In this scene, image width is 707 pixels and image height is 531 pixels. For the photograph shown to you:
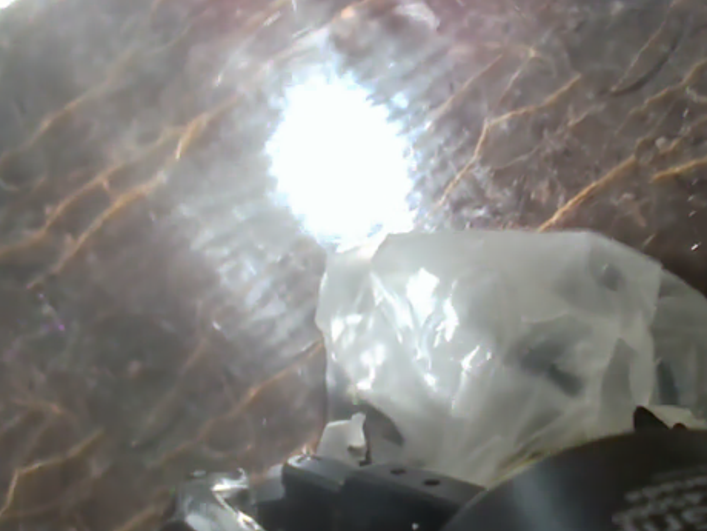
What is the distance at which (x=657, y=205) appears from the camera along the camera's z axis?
0.29m

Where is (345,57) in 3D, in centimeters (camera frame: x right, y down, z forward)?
(-0.4, -8.8, 29.7)

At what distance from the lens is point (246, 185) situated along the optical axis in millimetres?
302

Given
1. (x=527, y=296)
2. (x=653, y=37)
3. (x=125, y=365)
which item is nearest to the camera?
(x=527, y=296)

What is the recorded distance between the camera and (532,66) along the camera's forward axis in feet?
0.96

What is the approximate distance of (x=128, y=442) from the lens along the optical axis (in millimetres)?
311

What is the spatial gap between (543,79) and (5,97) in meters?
0.23

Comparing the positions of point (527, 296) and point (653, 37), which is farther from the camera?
point (653, 37)

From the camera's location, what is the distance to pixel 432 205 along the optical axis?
29.7cm

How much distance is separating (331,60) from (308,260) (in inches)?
3.37

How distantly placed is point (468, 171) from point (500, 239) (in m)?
0.08

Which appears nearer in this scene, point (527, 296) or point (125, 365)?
point (527, 296)

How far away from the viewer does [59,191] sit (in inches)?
12.12

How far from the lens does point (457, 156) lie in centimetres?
29.5

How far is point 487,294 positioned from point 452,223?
0.10 m

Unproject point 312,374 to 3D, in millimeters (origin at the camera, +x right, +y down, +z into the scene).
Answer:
(-18, 48, 304)

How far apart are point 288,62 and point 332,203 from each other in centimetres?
6.3

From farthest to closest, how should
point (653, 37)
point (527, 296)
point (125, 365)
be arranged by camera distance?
point (125, 365)
point (653, 37)
point (527, 296)

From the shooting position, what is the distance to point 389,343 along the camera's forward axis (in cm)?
22.5

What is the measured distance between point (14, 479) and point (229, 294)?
0.13 metres

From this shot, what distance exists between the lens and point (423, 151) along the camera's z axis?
0.30 meters

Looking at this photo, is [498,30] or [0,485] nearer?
[498,30]

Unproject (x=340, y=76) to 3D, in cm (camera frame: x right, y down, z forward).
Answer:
(-0.6, -8.1, 29.7)
